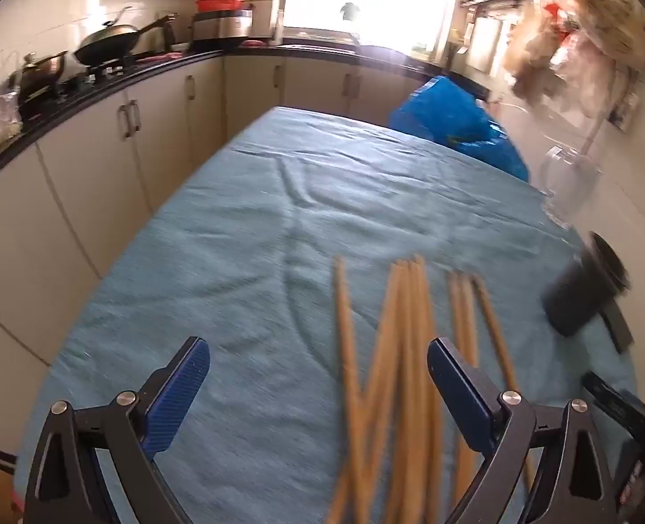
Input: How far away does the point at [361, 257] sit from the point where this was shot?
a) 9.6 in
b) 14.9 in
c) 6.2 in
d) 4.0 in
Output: a
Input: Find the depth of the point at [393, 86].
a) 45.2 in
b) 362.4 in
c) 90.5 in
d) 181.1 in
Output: a
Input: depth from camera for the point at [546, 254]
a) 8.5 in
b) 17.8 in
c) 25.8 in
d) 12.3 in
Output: d
